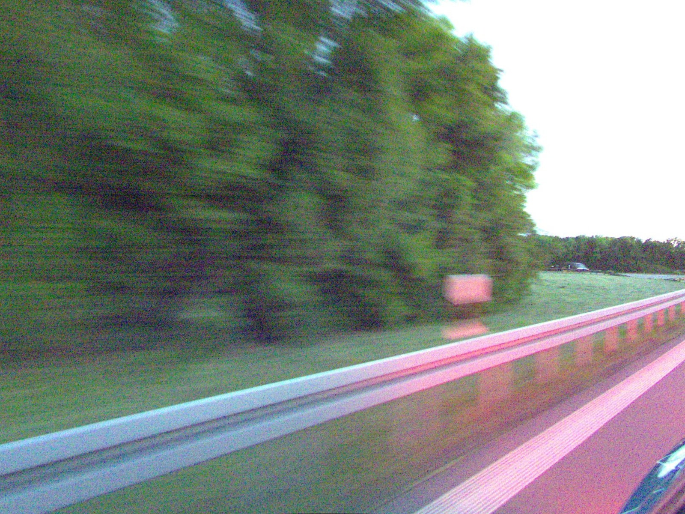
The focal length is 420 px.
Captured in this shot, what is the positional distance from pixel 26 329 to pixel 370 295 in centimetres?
624

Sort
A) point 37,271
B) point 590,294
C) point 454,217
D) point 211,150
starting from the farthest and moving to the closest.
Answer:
point 590,294
point 454,217
point 211,150
point 37,271

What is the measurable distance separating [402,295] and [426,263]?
0.98 meters

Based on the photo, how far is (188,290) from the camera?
7810 millimetres

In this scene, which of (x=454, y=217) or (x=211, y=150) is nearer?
(x=211, y=150)

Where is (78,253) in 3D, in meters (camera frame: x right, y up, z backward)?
(-4.58, 0.05, -7.21)

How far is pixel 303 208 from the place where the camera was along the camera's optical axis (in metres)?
8.03

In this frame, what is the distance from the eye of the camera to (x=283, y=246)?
838 cm

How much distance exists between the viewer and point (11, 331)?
520 cm

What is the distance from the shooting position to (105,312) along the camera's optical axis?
703 centimetres

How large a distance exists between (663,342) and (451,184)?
24.0 feet

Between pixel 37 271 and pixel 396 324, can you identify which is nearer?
pixel 37 271

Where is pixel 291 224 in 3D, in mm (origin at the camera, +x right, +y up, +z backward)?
(-967, 588, -7999)

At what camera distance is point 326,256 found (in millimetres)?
9013

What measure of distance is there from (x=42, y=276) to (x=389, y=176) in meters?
6.87

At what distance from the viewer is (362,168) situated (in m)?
9.31

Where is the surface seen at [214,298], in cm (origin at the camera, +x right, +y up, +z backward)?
(-242, -76, -800)

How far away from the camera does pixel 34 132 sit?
5.47 metres

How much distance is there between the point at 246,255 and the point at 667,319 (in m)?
10.5

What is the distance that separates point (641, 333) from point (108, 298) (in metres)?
10.2

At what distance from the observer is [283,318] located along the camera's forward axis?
768 centimetres

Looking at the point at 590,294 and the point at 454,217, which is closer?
the point at 454,217

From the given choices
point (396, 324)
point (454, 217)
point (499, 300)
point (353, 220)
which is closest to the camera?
point (353, 220)
